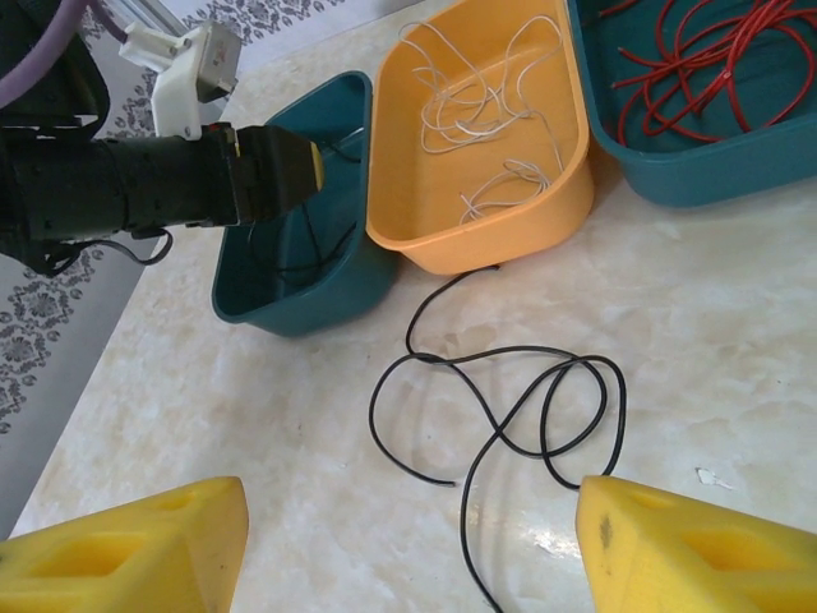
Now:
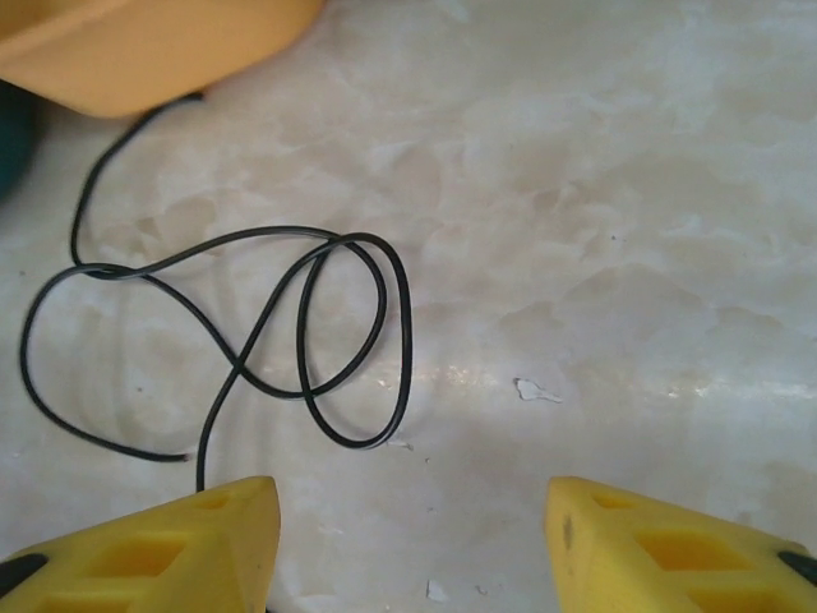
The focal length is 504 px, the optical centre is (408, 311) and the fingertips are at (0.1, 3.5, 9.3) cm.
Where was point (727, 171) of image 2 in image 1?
out of view
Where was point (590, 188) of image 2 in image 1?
[762, 347]
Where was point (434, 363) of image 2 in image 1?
[635, 449]
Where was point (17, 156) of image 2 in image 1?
[380, 290]
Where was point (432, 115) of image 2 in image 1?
[648, 291]
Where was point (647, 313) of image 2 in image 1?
[806, 437]
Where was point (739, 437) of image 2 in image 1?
out of view
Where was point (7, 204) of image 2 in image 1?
[368, 316]
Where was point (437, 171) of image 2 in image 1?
[649, 325]
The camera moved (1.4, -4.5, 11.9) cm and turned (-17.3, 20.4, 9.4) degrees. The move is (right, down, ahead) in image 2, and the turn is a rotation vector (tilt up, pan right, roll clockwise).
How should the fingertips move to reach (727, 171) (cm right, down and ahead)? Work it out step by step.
In image 1: out of view, so can't triangulate
Depth ≈ 16.4 cm
Right of the camera = (x - centre x) · depth / focal length = (727 - 408) · 16.4 / 504 = 10.4 cm
Down from the camera = (y - centre y) · depth / focal length = (171 - 311) · 16.4 / 504 = -4.6 cm
From the fingertips = (right, down, depth) - fingertips = (10.4, -4.6, 16.4) - (0.1, 3.5, 9.3) = (10.3, -8.1, 7.1) cm
Between the fingers? no
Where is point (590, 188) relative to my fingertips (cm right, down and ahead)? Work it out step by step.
In image 1: (762, 347)
Lens distortion: too large to triangulate
Depth ≈ 17.5 cm
Right of the camera = (x - centre x) · depth / focal length = (590 - 408) · 17.5 / 504 = 6.3 cm
Down from the camera = (y - centre y) · depth / focal length = (188 - 311) · 17.5 / 504 = -4.3 cm
From the fingertips = (right, down, depth) - fingertips = (6.3, -4.3, 17.5) - (0.1, 3.5, 9.3) = (6.2, -7.8, 8.2) cm
Between the fingers? no
